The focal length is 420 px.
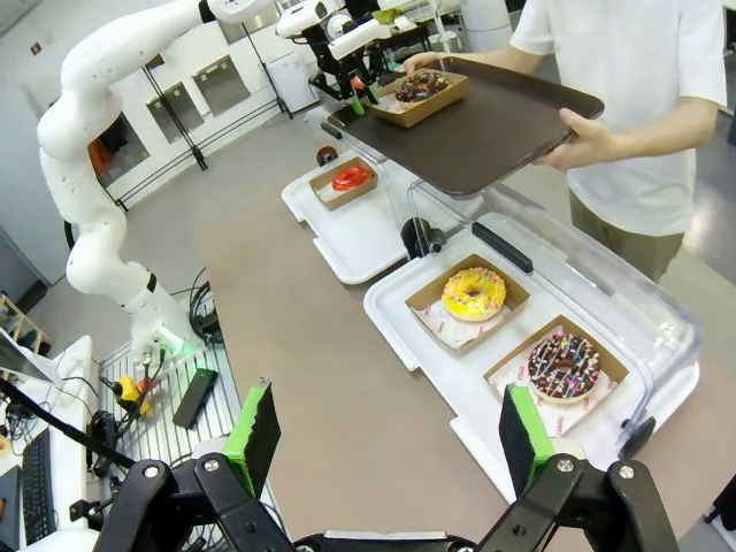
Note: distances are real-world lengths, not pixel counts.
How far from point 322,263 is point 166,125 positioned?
3.820 m

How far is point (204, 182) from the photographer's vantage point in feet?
11.685

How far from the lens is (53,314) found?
3129 millimetres

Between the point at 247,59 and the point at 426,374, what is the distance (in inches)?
164.49

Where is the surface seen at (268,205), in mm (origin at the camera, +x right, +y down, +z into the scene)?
(-261, -209, 1054)

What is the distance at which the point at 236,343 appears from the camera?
0.753 metres

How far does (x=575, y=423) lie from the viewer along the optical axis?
44.0cm

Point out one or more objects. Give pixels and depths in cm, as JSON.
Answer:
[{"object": "tray", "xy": [495, 128], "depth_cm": 52.2}]

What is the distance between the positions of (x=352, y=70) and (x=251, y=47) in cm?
386.8

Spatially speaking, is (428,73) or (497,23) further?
(497,23)

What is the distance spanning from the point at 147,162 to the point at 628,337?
4.502 m

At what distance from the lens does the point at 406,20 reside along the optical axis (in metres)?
2.711

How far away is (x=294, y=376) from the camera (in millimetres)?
654

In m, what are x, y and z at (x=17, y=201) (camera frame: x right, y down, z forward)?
(-3.486, -0.831, 3.032)

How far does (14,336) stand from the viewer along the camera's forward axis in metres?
2.433

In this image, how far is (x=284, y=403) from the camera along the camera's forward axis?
0.627 metres

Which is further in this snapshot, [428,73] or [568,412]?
[428,73]

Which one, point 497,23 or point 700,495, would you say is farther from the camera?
point 497,23
